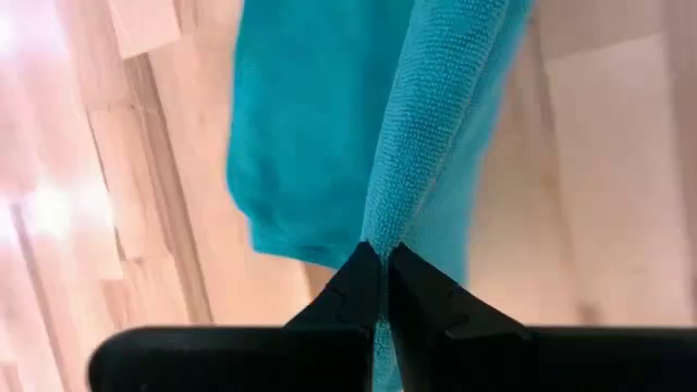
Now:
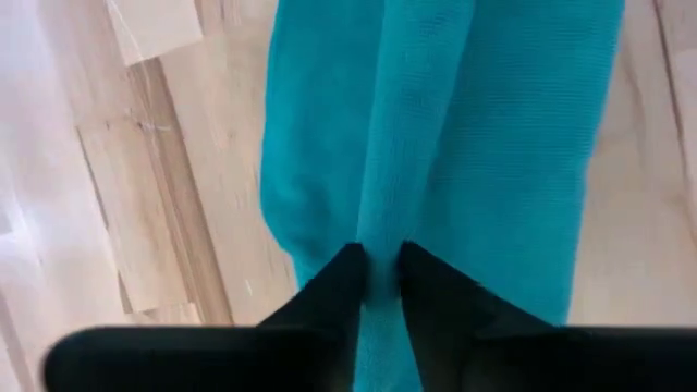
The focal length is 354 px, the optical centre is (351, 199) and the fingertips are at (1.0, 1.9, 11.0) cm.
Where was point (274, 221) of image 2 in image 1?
[236, 189]
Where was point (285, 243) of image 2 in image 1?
[245, 208]
